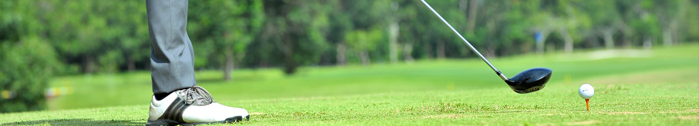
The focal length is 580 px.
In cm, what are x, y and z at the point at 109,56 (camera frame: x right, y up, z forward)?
(-2521, 68, 6041)

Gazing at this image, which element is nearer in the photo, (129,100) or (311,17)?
(129,100)

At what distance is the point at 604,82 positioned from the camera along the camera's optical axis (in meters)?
17.6

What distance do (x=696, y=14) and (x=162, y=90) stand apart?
90751 mm

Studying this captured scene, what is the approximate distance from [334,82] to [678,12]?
217 ft

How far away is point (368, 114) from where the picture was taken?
419cm

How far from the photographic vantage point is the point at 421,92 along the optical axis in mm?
7480

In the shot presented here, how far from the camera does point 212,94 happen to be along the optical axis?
947 inches

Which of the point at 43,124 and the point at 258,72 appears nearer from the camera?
the point at 43,124

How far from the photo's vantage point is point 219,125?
3.66 meters

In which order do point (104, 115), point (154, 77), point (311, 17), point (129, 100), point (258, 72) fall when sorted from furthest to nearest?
point (258, 72)
point (311, 17)
point (129, 100)
point (104, 115)
point (154, 77)

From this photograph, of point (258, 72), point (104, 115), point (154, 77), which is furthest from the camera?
point (258, 72)

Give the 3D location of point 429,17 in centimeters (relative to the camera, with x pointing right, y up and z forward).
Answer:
(975, 563, 7056)

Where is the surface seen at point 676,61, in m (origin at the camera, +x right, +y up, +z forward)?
(20.35, 0.12, 35.88)

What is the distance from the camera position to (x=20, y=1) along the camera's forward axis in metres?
24.2

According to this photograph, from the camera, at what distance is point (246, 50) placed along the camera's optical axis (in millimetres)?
48812

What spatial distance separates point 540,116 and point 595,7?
249 feet

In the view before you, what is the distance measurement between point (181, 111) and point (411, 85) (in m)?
20.0

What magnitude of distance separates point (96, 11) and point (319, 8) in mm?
38078

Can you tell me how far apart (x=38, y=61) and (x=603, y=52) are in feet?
163

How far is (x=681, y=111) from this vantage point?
3539mm

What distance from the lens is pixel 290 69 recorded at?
3734cm

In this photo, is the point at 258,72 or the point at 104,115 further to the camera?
the point at 258,72
